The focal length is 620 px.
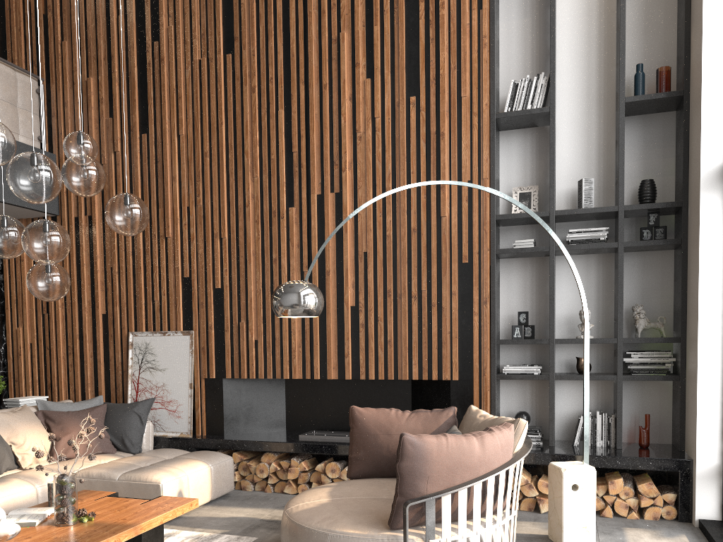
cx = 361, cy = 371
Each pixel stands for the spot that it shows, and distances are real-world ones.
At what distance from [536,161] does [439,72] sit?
3.62 feet

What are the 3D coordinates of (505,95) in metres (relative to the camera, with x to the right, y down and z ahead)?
(1.24, -2.37, 5.31)

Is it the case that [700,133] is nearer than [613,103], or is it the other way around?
[700,133]

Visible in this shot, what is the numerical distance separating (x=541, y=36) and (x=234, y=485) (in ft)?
15.2

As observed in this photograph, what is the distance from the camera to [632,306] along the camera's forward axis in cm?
497

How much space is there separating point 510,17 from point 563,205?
1.67 meters

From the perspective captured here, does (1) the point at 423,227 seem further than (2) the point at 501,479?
Yes

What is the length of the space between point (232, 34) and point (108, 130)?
153cm

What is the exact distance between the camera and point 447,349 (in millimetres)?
5088

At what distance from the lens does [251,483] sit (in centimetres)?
557

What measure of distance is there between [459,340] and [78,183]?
298 cm

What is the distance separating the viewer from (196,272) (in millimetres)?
5800

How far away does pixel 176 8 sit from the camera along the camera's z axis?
568 cm

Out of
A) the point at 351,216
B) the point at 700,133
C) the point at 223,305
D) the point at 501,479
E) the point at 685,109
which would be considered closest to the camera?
the point at 501,479

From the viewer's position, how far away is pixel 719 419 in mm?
4264

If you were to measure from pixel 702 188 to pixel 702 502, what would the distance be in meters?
2.17

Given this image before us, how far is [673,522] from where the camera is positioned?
14.6 feet

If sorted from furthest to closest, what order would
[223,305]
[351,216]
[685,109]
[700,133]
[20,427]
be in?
[223,305]
[20,427]
[685,109]
[700,133]
[351,216]

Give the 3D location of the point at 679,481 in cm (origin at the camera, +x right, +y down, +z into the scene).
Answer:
(229, 79, 445)

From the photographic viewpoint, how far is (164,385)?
588 centimetres

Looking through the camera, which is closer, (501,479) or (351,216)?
(501,479)

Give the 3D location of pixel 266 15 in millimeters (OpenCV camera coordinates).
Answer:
(-836, -3141, 5444)

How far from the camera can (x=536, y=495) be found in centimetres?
477
